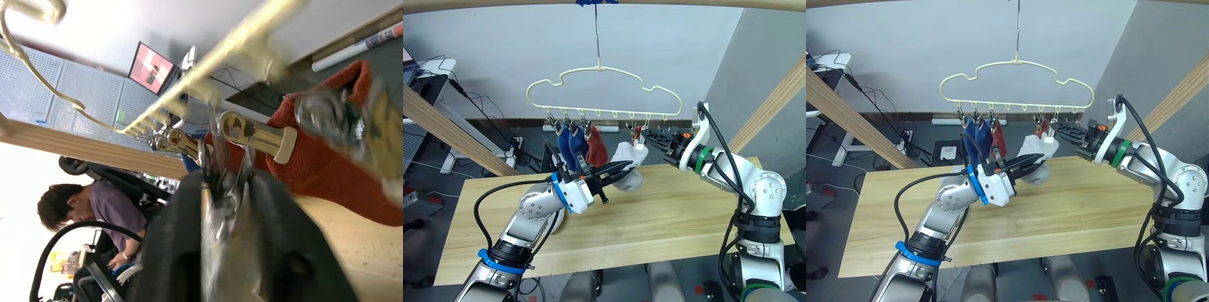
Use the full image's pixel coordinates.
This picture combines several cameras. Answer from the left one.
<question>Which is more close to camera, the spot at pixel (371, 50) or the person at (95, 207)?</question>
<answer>spot at pixel (371, 50)</answer>
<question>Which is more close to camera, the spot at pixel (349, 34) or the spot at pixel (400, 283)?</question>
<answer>spot at pixel (400, 283)</answer>
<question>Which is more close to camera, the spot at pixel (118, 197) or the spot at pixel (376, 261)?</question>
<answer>spot at pixel (376, 261)</answer>
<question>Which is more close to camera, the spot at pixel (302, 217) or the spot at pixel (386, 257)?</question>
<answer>spot at pixel (302, 217)</answer>
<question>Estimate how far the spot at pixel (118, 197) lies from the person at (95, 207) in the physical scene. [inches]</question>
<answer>5.6</answer>
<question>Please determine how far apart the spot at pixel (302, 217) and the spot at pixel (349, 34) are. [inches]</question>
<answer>49.3</answer>
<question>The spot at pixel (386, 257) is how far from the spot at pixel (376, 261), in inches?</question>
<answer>0.4</answer>
